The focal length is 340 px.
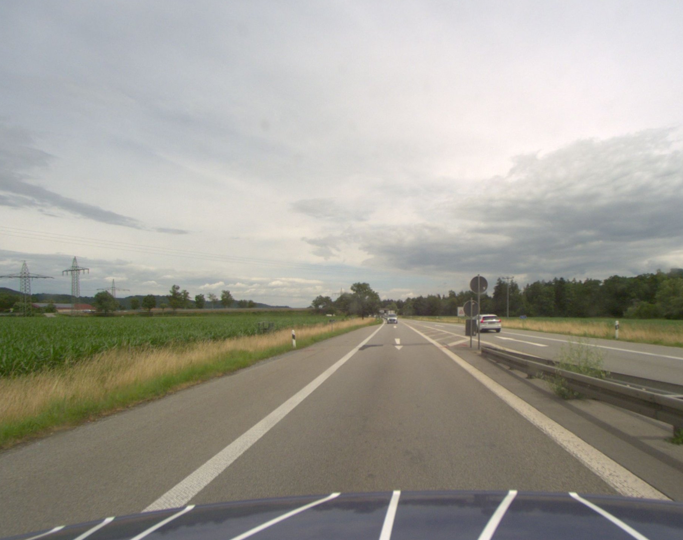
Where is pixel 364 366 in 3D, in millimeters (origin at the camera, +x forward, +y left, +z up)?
(10854, -781, -3135)

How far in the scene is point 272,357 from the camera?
47.0 feet

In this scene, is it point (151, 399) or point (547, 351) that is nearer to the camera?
point (151, 399)

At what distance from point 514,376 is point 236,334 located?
25.6m

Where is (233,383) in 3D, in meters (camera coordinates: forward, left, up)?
(9.34, 2.79, -3.02)

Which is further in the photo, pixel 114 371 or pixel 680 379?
pixel 114 371

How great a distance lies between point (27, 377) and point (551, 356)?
2023cm

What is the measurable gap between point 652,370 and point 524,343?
8.45 m

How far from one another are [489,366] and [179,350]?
661 inches

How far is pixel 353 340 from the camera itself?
22355 millimetres

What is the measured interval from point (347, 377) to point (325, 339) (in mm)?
15117

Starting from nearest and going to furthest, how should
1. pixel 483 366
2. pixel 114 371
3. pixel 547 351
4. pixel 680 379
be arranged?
pixel 680 379
pixel 483 366
pixel 547 351
pixel 114 371

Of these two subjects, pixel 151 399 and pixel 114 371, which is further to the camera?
pixel 114 371

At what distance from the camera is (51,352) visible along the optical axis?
17.0 m

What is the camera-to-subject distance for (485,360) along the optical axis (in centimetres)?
1075

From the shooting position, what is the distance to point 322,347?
18.6 m

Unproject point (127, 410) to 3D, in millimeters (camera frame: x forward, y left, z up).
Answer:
(6797, 3884, -2639)

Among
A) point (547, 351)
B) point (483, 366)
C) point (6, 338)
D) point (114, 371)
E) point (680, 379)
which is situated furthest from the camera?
point (6, 338)

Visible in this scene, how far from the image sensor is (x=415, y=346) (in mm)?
17465

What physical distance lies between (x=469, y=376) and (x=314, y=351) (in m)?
9.69

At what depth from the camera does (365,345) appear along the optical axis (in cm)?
1892

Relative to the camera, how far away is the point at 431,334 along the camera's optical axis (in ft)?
85.3

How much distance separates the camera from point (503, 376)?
8148 millimetres
